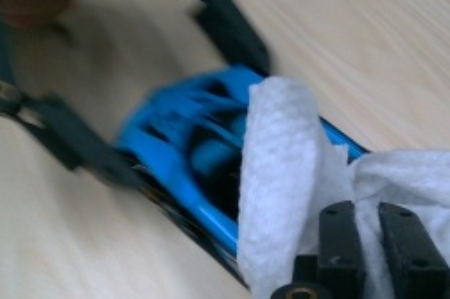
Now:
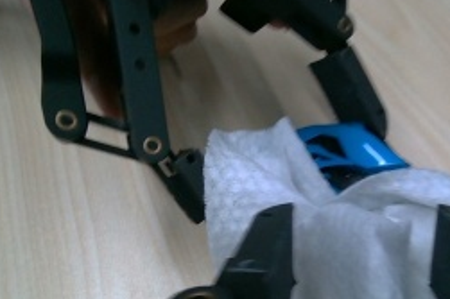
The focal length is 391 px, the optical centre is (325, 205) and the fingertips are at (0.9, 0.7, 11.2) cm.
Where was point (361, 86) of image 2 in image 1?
[239, 26]
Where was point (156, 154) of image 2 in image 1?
[5, 97]
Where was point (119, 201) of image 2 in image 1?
[5, 167]
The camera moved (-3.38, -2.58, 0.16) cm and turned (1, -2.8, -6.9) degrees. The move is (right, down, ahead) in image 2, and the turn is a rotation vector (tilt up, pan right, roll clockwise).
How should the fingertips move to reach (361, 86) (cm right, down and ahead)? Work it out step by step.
In image 1: (239, 26)
Lens distortion: small
With the camera's turn undone = (239, 26) rotated by (-1, 2.8, 6.9) degrees = (281, 28)
Shift in x = 281 - 361 = -80 px
Pixels from centre = 281 - 325 = -44 px
Depth = (focal length * move right - pixels from centre * move ahead) / shift = (391 * (-3.38) - (-44) * 0.16) / (-80) = (-1321.58 - (-7.04)) / (-80) = -1314.54 / (-80) = 16.4 cm
Right of the camera = (x - centre x) * depth / focal length = (361 - 325) * 16.4 / 391 = 1.5 cm
Down from the camera = (y - centre y) * depth / focal length = (86 - 205) * 16.4 / 391 = -5.0 cm
From the fingertips = (right, down, depth) - fingertips = (1.5, -5.0, 16.4) - (0.9, 0.7, 11.2) = (0.6, -5.7, 5.2) cm
Is that point where the fingertips would close? no
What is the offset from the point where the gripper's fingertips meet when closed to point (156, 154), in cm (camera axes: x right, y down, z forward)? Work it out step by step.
In image 1: (5, 97)
Lens distortion: small
With the camera's turn undone = (5, 97) rotated by (-1, 2.8, 6.9) degrees = (51, 73)
Shift in x = 51 - 156 = -105 px
Pixels from centre = 51 - 325 = -274 px
Depth = (focal length * move right - pixels from centre * move ahead) / shift = (391 * (-3.38) - (-274) * 0.16) / (-105) = (-1321.58 - (-43.84)) / (-105) = -1277.74 / (-105) = 12.2 cm
Right of the camera = (x - centre x) * depth / focal length = (156 - 325) * 12.2 / 391 = -5.3 cm
Down from the camera = (y - centre y) * depth / focal length = (154 - 205) * 12.2 / 391 = -1.6 cm
From the fingertips = (right, down, depth) - fingertips = (-5.3, -1.6, 12.2) - (0.9, 0.7, 11.2) = (-6.2, -2.3, 1.0) cm
Is that point where the fingertips would close? no
